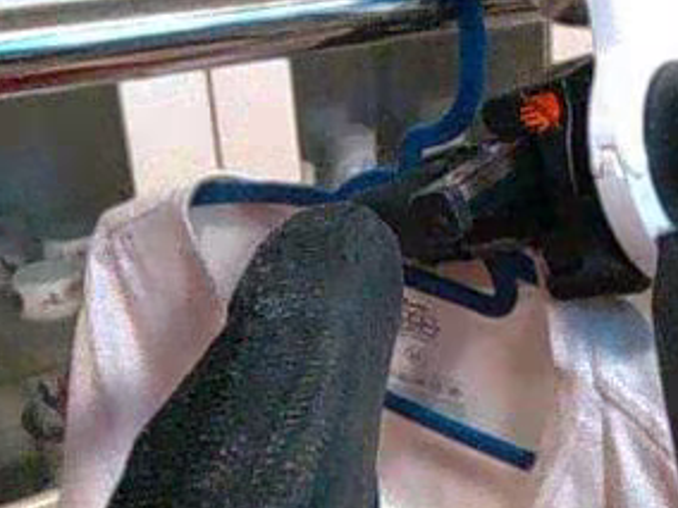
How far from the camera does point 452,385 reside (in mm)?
304

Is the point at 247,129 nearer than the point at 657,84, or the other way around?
the point at 657,84

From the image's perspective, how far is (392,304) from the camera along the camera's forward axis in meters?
0.09

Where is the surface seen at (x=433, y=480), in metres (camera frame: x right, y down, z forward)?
(0.031, 0.073, 0.316)

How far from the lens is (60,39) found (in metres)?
0.20

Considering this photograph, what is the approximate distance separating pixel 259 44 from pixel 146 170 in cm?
56.9

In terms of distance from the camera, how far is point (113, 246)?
0.43m

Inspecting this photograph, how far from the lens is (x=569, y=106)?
0.700 ft

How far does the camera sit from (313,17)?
22.3 centimetres

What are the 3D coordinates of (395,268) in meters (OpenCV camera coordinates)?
(0.005, 0.001, 0.092)

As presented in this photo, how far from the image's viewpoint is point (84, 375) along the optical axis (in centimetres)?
46.2

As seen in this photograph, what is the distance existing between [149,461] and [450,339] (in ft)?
0.78

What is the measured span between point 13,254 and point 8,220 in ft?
0.10

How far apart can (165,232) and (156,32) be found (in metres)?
0.19

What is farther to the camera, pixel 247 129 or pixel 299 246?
pixel 247 129

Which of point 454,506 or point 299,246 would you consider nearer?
point 299,246

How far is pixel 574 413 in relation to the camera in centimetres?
25.9

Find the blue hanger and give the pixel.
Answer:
(471, 46)
